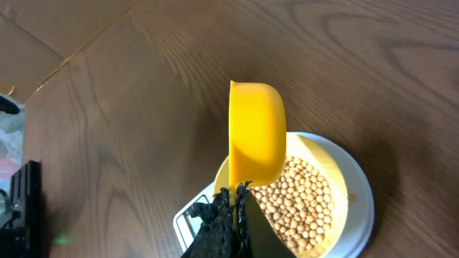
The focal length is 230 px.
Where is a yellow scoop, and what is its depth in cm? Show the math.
Location: (257, 113)
Endpoints: (257, 83), (257, 185)
Apparent size = 185 - 83 = 102 px
True size ~ 5.4 cm
Distance from the camera = focal length * true size / apparent size = 230 * 5.4 / 102 = 12.2 cm
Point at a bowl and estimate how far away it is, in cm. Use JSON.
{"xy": [303, 149], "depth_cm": 22.5}
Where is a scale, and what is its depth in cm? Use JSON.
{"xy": [353, 240], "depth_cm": 20.2}
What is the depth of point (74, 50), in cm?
77.1
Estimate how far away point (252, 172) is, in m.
0.11
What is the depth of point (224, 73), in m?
0.43
